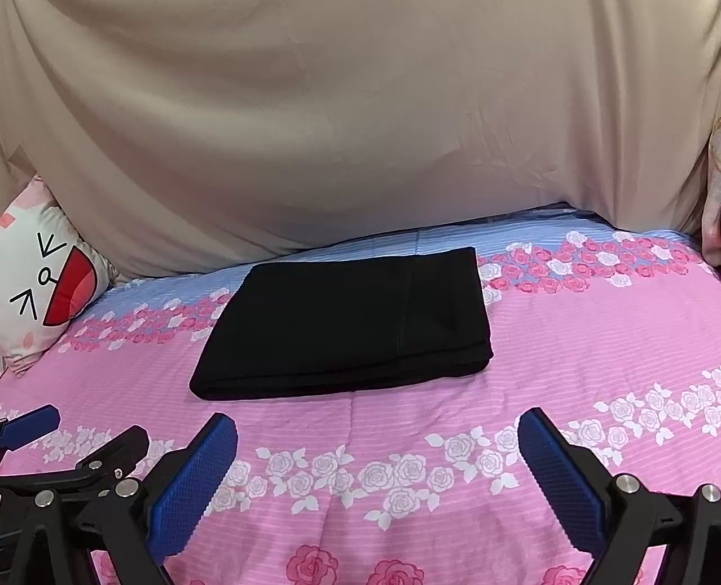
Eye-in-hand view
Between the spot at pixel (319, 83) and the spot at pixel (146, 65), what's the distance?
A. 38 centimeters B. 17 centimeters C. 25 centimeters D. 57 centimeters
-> C
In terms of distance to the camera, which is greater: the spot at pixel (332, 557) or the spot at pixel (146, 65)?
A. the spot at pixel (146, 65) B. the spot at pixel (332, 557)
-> A
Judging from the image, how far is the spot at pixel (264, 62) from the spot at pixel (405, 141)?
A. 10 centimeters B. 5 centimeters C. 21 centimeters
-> C
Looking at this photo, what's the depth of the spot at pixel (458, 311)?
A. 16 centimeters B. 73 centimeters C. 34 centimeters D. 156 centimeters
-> C
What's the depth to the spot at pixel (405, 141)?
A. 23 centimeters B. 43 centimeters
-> B
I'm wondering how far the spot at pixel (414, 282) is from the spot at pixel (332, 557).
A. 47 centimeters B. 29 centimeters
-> B
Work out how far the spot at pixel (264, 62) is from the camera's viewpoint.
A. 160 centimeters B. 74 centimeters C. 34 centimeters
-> C
